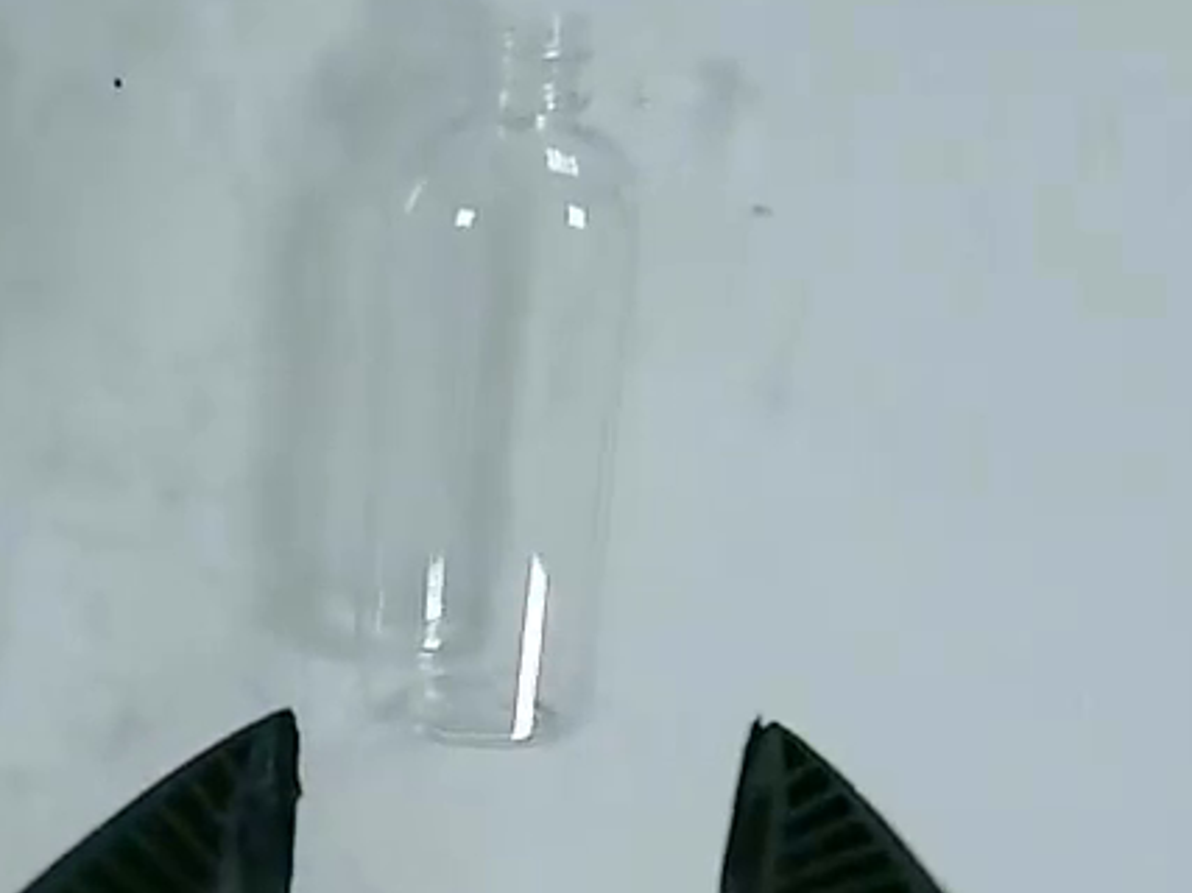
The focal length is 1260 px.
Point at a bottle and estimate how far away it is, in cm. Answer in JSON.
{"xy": [503, 308], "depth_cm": 21.3}
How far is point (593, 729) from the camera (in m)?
0.241
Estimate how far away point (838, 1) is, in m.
0.216
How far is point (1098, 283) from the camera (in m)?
0.249
